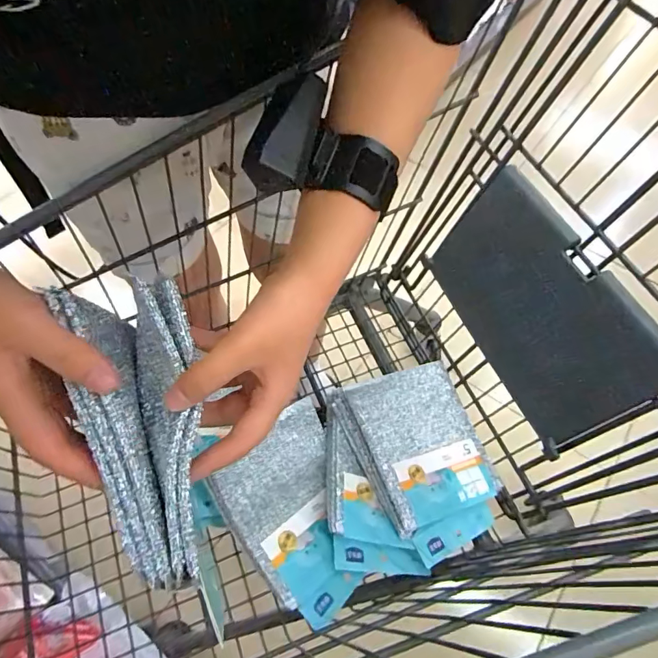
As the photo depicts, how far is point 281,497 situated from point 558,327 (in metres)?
0.340

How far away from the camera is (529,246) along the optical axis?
45.1 cm

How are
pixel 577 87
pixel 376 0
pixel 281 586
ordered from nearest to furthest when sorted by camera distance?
pixel 376 0 < pixel 577 87 < pixel 281 586

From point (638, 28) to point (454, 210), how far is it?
225mm

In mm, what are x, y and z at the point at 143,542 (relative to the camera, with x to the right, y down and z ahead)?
(-92, 106, 216)

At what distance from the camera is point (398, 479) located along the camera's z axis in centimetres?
48.6

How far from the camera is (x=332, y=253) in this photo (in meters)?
0.259

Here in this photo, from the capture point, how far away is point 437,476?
0.506 m

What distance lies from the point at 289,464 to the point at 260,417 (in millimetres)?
248

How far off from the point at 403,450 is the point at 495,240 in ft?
0.860

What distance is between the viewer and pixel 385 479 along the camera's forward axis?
1.573 feet

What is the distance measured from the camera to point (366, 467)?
50.0 centimetres

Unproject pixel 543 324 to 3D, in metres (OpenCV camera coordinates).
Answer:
(0.221, -0.004, 0.447)

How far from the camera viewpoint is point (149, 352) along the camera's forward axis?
0.271 m

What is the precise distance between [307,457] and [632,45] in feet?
1.606

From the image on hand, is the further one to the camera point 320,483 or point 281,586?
point 320,483

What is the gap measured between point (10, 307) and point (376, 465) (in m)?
0.383

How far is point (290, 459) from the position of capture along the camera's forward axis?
487 millimetres

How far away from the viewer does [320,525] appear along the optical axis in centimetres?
48.5

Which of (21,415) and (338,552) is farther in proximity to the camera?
(338,552)

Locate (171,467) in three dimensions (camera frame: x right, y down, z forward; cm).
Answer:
(-8.2, 7.3, 22.8)

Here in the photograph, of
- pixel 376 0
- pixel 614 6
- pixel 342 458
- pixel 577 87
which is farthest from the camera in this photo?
pixel 342 458

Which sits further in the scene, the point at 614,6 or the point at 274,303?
the point at 614,6
